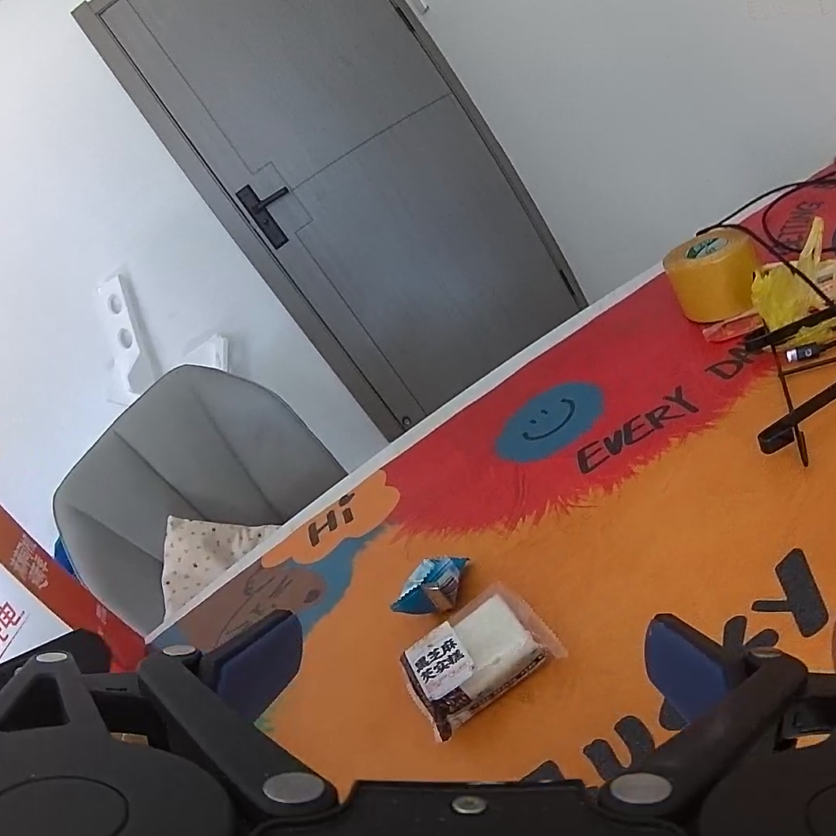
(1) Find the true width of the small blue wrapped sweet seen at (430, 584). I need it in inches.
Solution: Roughly 1.3 inches.
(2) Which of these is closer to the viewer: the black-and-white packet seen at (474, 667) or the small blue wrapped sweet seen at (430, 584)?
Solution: The closer one is the black-and-white packet.
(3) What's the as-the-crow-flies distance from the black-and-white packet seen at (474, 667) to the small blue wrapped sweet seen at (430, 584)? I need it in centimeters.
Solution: approx 6.9 centimeters
